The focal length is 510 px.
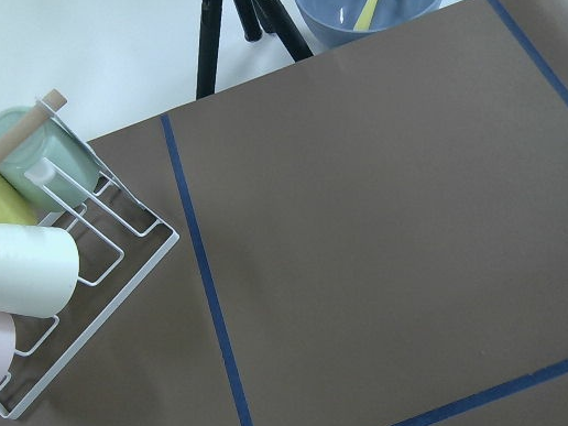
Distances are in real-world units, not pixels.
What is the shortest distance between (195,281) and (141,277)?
0.055m

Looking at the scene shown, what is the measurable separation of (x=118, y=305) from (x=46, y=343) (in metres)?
0.076

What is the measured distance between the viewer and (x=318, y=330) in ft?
1.491

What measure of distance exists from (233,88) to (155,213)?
170mm

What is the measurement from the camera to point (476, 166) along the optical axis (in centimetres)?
49.9

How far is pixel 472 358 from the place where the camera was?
1.386 ft

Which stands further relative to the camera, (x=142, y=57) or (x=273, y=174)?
(x=142, y=57)

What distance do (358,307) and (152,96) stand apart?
46.0 cm

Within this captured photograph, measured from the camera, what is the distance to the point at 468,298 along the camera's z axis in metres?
0.444

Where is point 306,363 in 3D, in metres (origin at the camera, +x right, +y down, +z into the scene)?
(0.020, 0.132, 0.443)

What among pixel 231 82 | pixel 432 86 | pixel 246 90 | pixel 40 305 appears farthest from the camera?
pixel 231 82

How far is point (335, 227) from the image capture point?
496mm

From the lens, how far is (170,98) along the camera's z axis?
0.737m

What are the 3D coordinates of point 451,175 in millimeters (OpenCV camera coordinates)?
(164, -36, 499)

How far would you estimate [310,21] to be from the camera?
63.4cm

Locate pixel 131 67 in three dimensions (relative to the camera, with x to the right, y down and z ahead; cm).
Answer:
(-22.8, -21.8, 77.7)

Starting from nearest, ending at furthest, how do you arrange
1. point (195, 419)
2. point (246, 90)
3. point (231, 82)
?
1. point (195, 419)
2. point (246, 90)
3. point (231, 82)

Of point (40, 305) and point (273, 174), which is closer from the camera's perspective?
point (40, 305)

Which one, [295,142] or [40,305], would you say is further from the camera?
[295,142]

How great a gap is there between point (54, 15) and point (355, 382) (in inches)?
30.39

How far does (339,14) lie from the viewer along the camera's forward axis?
2.321 ft

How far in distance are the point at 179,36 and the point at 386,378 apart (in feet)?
1.953

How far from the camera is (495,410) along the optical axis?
1.320ft
